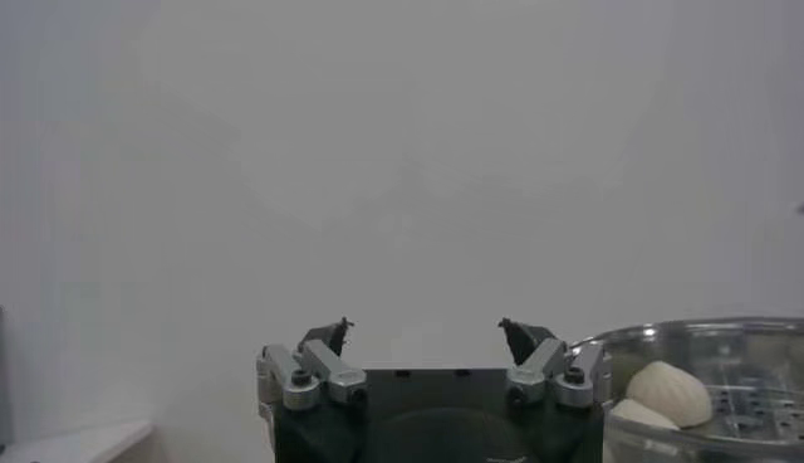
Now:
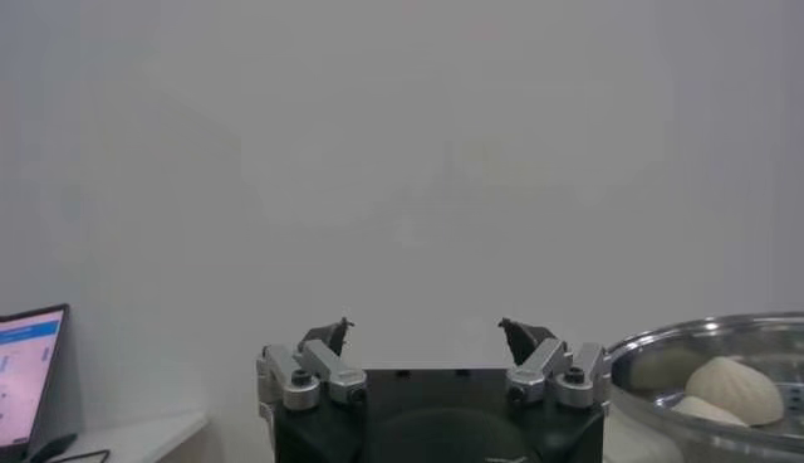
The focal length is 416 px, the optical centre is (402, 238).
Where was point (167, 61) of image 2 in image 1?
[120, 52]
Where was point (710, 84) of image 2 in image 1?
[656, 103]
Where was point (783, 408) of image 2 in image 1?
[711, 410]
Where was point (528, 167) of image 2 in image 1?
[485, 176]
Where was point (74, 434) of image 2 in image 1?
[3, 446]
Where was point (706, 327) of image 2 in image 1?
[645, 333]
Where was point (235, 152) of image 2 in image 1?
[190, 150]
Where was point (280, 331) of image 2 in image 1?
[233, 335]
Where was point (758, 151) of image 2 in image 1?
[697, 168]
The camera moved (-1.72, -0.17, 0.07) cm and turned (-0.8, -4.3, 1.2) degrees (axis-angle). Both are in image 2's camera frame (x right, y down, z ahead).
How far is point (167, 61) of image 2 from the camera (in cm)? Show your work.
In image 1: (120, 52)
Lens distortion: small
Without the rotation = (120, 52) rotated by (0.8, 4.3, -1.2) degrees = (158, 59)
Parallax in x = 158 - 167 = -9 px, too small to triangulate
Depth by eye ≈ 68.2 cm
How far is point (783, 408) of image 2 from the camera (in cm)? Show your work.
In image 1: (711, 410)
Lens distortion: small
Without the rotation = (711, 410) rotated by (0.8, 4.3, -1.2) degrees = (764, 406)
Parallax in x = 764 - 783 = -19 px
Pixels from centre = 764 - 402 = 362 px
Depth = (focal length * move right - pixels from centre * move ahead) / parallax = (416 * (-1.72) - 362 * 0.07) / (-19) = (-715.52 - 25.34) / (-19) = -740.86 / (-19) = 39.0 cm
